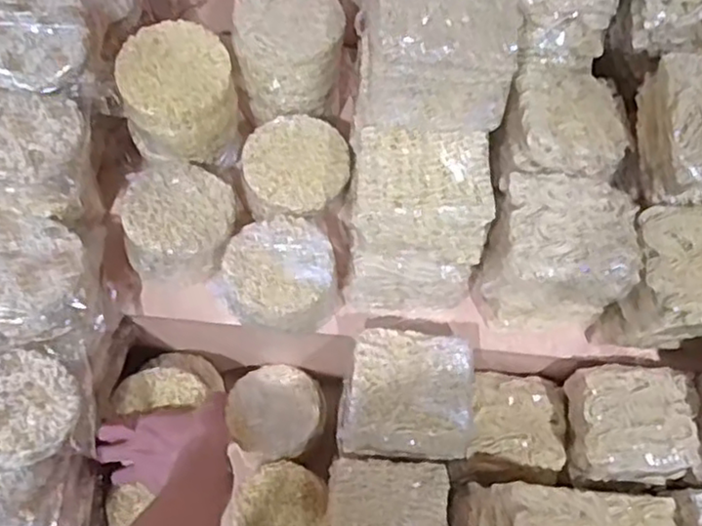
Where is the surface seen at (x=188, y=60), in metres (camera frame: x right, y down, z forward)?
(-0.165, -0.206, 0.731)

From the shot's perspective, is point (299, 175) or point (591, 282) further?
point (299, 175)

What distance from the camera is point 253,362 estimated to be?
877mm

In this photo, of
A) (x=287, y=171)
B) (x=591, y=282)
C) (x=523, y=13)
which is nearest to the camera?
(x=591, y=282)

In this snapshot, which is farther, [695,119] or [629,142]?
[629,142]

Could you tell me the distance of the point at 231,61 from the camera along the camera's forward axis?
757 mm

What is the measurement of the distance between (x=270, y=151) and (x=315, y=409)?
1.013 ft

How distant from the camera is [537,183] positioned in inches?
26.28

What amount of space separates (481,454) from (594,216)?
0.929 ft

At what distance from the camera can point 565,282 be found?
619 millimetres

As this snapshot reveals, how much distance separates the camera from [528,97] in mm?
690

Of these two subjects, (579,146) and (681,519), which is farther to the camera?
(681,519)

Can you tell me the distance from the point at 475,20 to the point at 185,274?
0.391 metres

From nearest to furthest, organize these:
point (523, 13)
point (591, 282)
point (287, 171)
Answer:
point (591, 282) → point (523, 13) → point (287, 171)

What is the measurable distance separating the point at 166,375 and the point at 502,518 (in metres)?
0.383

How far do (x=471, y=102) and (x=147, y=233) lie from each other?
1.128 ft

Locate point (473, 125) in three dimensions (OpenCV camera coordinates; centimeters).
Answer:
(11.4, -12.7, 65.8)

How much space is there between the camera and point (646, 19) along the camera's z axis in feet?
2.258

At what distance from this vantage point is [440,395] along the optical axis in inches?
26.85

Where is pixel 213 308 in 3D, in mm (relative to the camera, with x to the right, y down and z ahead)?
(-152, 52, 777)

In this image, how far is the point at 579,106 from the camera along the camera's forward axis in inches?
27.41

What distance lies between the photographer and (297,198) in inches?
29.42

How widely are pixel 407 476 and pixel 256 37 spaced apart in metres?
0.478
